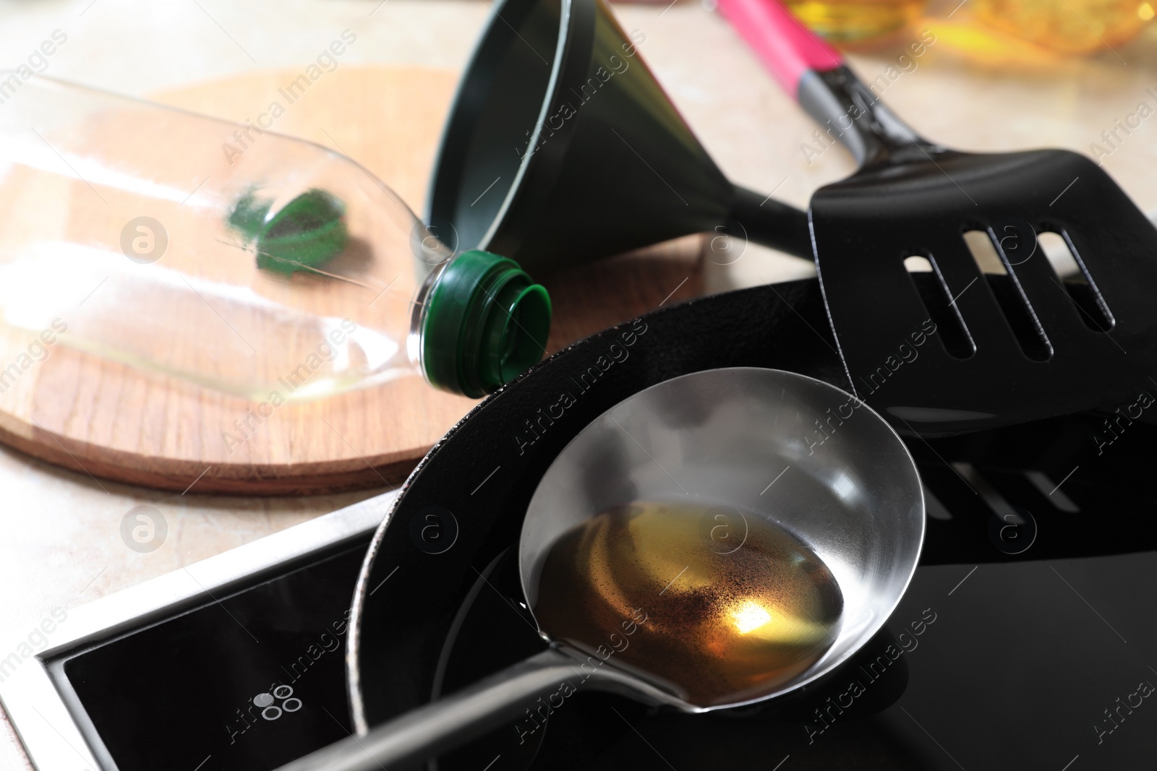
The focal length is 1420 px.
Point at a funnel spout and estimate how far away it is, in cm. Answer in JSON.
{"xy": [772, 222], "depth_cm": 40.5}
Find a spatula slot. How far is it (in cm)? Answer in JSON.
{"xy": [1009, 296], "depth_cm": 36.5}
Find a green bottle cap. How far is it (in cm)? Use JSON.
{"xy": [483, 324], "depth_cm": 33.4}
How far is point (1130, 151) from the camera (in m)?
0.486
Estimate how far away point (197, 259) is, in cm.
38.8
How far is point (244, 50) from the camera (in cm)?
52.9
